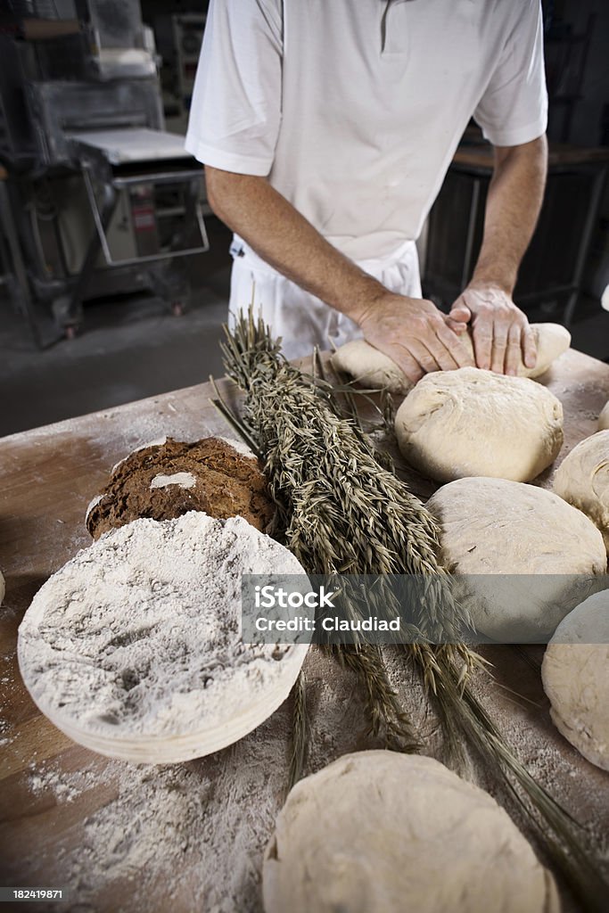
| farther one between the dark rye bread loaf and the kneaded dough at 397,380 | The kneaded dough. |
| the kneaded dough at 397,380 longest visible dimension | 0.334 metres. |
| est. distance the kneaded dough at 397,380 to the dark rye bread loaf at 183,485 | 0.401 metres. |
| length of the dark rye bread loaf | 0.183 metres. |
